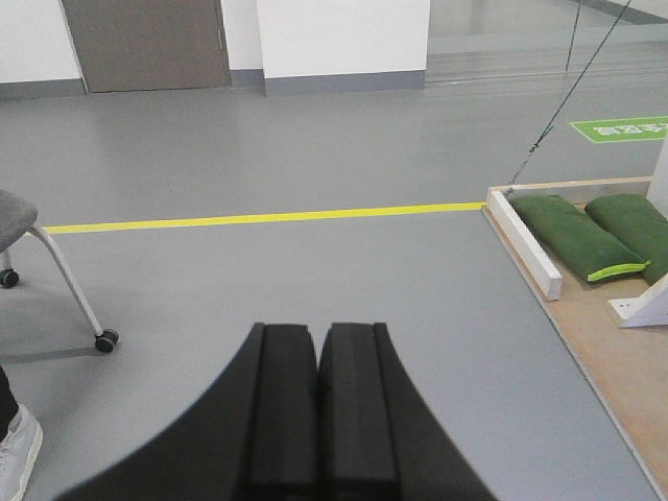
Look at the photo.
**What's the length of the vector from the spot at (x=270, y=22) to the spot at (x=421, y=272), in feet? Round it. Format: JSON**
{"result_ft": 6}

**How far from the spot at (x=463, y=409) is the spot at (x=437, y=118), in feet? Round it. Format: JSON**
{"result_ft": 6}

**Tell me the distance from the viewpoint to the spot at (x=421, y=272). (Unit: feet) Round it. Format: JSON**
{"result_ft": 5}

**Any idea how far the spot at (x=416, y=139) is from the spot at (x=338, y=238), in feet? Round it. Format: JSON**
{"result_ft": 3}

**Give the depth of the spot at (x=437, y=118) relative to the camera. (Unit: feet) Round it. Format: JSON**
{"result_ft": 9}

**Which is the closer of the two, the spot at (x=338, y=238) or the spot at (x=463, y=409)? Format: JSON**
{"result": "spot at (x=463, y=409)"}

